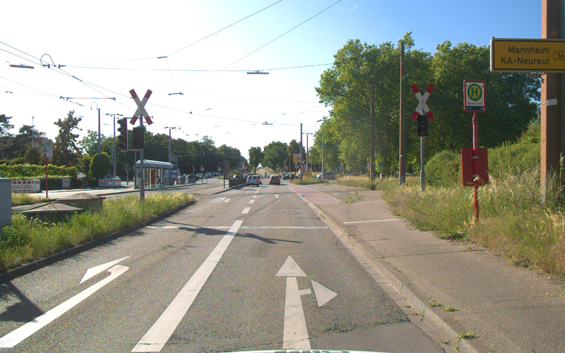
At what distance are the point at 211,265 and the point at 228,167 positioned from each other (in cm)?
4460

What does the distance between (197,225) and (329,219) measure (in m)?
4.36

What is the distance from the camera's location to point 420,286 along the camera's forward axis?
5.96 metres

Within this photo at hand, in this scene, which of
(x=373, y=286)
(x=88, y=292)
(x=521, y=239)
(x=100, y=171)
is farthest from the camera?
(x=100, y=171)

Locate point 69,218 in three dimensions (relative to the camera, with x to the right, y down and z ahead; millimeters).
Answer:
(-5515, 1087, 12046)

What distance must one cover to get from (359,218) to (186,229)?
521cm

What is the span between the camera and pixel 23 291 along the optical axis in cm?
611

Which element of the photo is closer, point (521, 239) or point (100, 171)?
point (521, 239)

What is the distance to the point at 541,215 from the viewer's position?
275 inches

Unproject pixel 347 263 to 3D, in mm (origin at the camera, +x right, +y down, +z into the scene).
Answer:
(1023, 1456, 8068)

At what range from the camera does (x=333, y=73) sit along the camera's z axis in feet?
189

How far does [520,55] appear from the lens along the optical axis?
29.7 ft

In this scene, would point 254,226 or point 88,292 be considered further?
point 254,226

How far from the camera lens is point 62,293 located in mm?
6042

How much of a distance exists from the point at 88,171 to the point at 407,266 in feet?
255

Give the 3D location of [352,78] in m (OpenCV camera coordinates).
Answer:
(7.21, -10.09, 52.71)

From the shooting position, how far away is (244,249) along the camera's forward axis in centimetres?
964

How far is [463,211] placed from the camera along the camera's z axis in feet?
32.2

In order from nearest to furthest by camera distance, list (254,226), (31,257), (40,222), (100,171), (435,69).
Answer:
(31,257) → (40,222) → (254,226) → (435,69) → (100,171)

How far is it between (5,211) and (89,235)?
5.73 feet

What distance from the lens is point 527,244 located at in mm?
6876

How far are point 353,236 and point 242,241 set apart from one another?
8.45 ft
